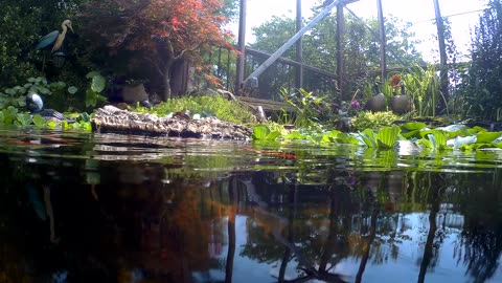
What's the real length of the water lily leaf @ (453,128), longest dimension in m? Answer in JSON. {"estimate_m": 0.21}
